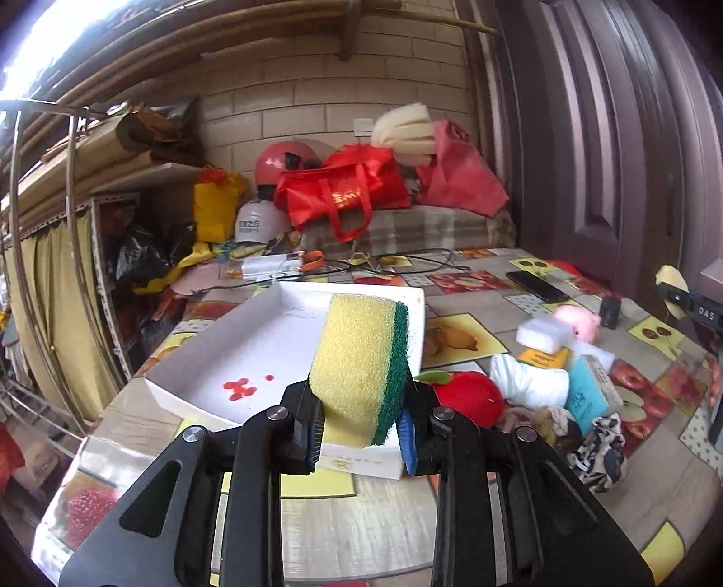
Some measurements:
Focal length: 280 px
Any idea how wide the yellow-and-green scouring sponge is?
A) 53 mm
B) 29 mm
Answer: B) 29 mm
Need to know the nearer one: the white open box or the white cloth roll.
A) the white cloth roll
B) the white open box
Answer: A) the white cloth roll
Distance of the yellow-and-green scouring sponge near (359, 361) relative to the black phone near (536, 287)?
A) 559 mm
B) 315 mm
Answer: A) 559 mm
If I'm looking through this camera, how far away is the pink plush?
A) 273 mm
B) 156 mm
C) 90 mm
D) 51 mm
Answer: A) 273 mm
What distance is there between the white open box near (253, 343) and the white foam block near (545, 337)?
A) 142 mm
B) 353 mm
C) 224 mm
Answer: B) 353 mm
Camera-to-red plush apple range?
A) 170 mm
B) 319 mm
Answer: A) 170 mm
